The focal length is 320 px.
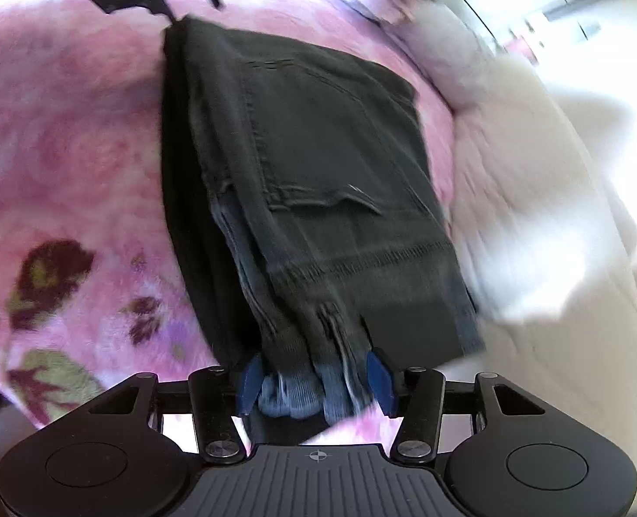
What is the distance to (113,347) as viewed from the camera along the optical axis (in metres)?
0.134

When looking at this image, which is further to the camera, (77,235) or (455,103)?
(455,103)

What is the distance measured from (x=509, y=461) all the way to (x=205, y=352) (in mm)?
156

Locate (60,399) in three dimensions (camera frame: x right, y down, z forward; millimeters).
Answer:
(-125, 66, 108)

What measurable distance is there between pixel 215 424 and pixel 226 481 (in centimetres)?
2.2

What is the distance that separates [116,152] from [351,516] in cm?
19.9

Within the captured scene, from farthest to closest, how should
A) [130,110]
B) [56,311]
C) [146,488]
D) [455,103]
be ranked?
[455,103]
[130,110]
[56,311]
[146,488]

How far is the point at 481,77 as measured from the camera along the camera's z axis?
0.597 m

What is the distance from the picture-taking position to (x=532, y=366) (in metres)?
0.274

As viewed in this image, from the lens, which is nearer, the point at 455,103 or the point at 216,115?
the point at 216,115

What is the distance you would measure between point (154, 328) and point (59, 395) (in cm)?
6.4

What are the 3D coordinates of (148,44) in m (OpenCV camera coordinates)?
(-0.126, -0.166, 0.181)

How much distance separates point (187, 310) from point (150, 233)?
4.8cm

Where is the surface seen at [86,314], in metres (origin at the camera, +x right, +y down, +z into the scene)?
(-0.114, 0.026, 0.129)

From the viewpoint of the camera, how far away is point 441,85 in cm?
61.9

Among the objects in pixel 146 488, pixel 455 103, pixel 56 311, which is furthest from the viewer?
pixel 455 103

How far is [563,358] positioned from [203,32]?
420 millimetres

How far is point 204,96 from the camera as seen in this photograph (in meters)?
0.152

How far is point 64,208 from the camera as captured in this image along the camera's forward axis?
5.15 inches

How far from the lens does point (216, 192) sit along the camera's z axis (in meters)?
0.144

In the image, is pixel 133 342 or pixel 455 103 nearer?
pixel 133 342

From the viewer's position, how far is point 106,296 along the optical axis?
0.138 metres

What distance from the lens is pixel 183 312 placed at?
16.3 cm
